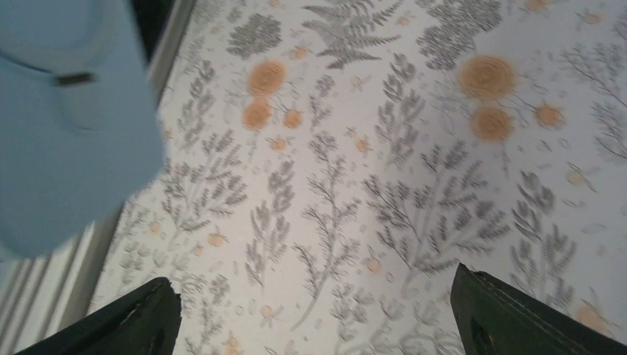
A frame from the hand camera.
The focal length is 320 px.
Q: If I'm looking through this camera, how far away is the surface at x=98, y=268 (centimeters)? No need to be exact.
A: Looks like 30 centimeters.
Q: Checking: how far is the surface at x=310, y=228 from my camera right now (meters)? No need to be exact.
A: Around 0.25 meters.
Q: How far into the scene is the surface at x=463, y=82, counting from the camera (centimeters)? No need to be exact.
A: 26 centimeters.
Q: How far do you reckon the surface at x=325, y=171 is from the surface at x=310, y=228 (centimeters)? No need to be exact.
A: The distance is about 5 centimeters.
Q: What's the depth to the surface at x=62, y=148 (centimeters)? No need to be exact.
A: Close to 9 centimeters.
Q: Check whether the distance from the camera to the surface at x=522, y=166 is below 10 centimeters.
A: no
